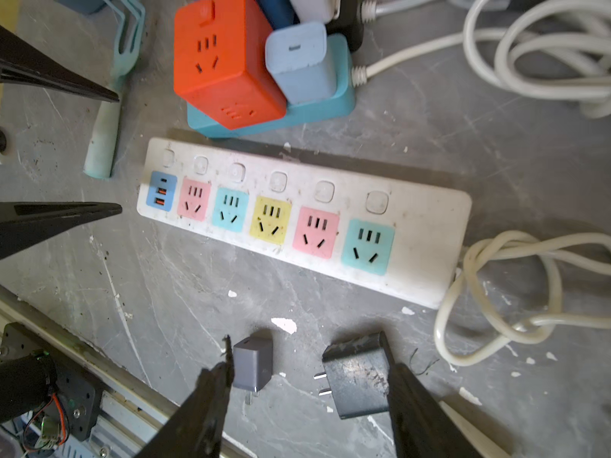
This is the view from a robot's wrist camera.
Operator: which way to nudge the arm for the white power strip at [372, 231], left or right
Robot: right
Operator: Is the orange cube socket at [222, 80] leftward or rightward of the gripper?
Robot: left
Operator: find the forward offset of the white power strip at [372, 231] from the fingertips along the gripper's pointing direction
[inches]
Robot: about 4.2 in
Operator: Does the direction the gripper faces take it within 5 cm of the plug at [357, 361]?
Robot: no
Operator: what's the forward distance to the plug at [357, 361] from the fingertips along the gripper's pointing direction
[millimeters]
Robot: about 70 mm
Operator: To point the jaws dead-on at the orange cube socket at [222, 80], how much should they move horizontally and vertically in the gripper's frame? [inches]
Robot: 2.1 in left / 3.7 in up
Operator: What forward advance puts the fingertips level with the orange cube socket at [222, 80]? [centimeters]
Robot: about 12.4 cm
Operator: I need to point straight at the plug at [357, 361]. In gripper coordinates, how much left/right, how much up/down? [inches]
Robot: 1.5 in right / 3.2 in down
